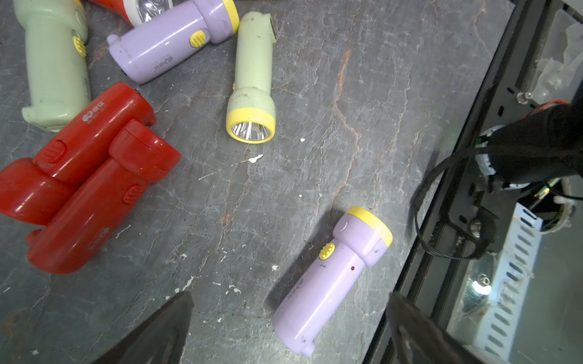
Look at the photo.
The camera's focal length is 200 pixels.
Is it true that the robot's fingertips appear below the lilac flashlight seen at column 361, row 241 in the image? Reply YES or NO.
YES
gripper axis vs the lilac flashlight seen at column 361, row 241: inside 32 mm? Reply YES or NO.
NO
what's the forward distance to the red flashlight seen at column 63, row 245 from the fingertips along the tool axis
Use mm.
~52 mm
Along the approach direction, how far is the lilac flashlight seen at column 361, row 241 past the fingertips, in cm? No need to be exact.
~7 cm
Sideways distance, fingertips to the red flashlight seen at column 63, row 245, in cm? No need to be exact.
17 cm to the left
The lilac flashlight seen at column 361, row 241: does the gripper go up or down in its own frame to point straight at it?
down
